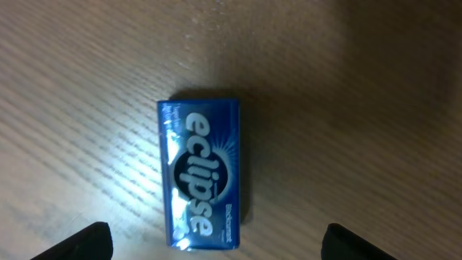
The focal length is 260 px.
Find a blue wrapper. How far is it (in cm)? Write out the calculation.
Pixel: (199, 123)
Edge pixels: (198, 100), (201, 249)
Span in the image = √((201 - 198)² + (249 - 100)²) = 149 px
True span ≈ 7.3 cm
Depth = focal length · true span / span in the image = 260 · 7.3 / 149 = 12.7 cm
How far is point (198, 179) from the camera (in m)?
0.123
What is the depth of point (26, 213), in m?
0.162
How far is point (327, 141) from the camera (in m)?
0.139
